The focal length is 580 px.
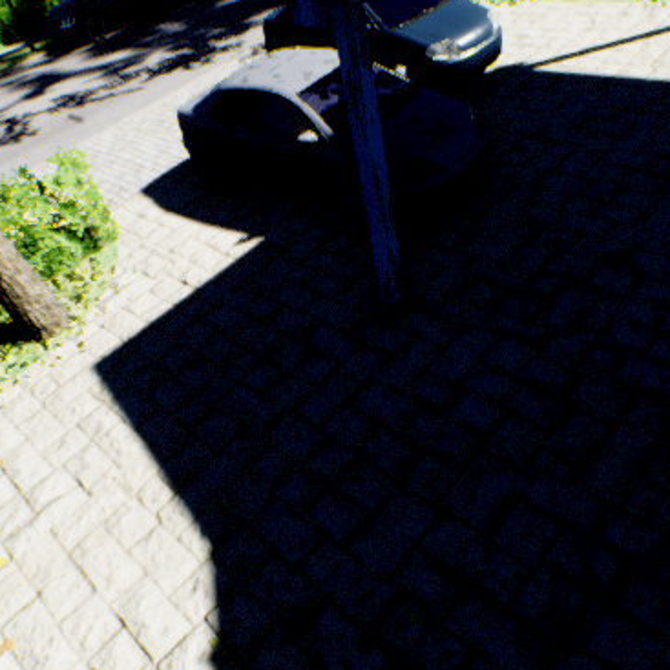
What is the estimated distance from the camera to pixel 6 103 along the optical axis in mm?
16523

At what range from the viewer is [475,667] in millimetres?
3814

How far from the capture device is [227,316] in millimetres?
7192

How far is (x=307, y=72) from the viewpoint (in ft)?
26.7

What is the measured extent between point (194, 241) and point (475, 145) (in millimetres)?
4131

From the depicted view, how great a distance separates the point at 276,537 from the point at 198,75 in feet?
42.2

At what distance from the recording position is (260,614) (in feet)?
14.2

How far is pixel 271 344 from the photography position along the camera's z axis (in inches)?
262

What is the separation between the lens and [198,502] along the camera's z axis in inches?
205

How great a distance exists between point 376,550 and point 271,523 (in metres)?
0.96

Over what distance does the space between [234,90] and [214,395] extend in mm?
4672

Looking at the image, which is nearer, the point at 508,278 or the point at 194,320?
the point at 508,278

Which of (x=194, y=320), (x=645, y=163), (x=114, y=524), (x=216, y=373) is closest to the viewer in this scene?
(x=114, y=524)

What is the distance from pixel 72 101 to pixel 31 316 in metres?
10.2

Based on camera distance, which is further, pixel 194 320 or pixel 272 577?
pixel 194 320

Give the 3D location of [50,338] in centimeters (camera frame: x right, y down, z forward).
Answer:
(-380, 6, 760)

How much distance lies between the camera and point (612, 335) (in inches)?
228

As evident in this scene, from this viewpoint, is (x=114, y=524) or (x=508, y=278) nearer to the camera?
(x=114, y=524)

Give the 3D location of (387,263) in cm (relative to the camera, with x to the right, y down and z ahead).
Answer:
(54, -73, 627)

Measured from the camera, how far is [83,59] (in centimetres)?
1828

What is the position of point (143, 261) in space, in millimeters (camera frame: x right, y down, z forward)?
(-2850, -1055, 8571)

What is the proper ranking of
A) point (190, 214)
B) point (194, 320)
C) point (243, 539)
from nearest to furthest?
point (243, 539), point (194, 320), point (190, 214)

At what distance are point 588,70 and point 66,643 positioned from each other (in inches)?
432
